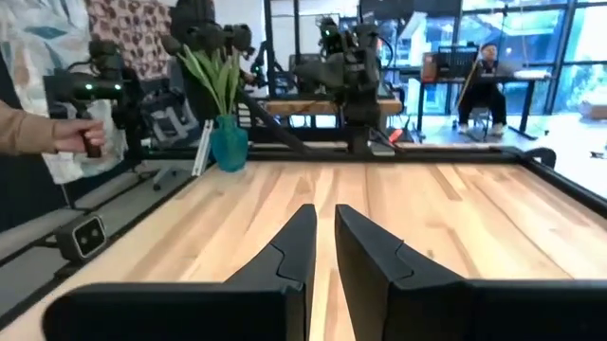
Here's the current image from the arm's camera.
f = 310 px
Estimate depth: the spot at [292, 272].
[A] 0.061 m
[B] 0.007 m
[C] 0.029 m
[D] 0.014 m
[A] 0.061 m
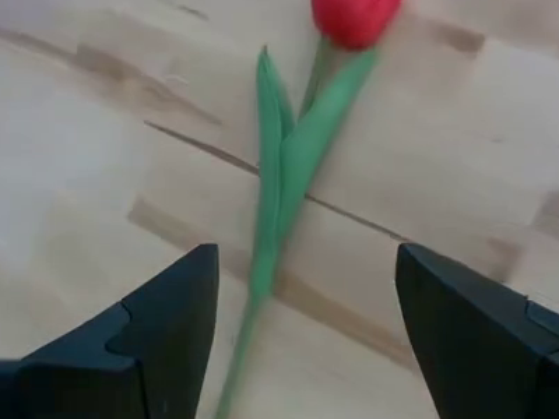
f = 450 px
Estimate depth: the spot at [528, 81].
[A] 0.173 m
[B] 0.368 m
[A] 0.173 m
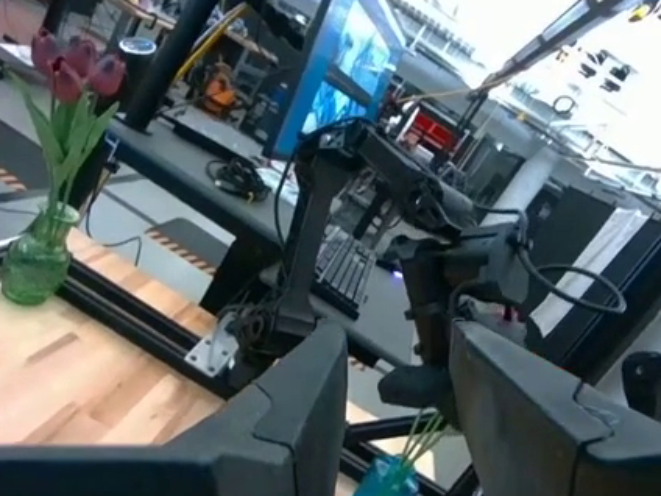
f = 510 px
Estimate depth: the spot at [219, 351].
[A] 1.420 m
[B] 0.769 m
[B] 0.769 m
